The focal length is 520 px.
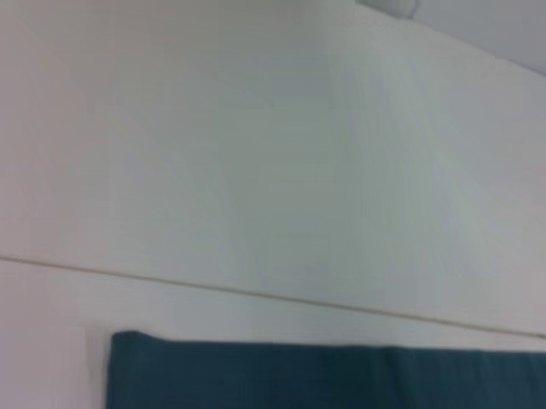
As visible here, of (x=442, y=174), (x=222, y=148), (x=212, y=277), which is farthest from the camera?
(x=442, y=174)

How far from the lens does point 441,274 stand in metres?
0.44

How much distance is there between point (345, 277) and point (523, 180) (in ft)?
1.19

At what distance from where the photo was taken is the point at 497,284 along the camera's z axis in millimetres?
465

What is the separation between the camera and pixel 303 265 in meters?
0.38

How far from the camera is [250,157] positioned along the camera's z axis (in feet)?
1.44

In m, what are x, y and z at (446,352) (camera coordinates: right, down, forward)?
(0.130, 0.105, 0.380)

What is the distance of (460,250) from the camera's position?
0.48m

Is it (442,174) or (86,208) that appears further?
(442,174)

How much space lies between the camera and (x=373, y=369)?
1.117 ft

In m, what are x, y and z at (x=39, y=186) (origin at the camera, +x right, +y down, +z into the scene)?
(-0.142, -0.014, 0.328)

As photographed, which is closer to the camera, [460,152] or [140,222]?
[140,222]

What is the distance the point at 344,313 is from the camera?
363 mm

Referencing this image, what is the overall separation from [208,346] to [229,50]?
346mm

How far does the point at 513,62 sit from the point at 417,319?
2.433 feet

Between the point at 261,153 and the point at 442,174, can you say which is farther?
the point at 442,174

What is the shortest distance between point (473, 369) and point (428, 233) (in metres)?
0.13

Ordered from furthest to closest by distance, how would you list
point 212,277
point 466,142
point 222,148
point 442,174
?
point 466,142 > point 442,174 > point 222,148 > point 212,277

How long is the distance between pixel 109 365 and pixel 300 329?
0.12 meters

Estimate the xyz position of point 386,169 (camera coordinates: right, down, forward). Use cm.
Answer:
(11.7, -3.8, 51.7)

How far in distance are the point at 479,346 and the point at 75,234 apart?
0.30 metres

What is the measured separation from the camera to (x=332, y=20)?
2.379ft

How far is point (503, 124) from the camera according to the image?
733mm
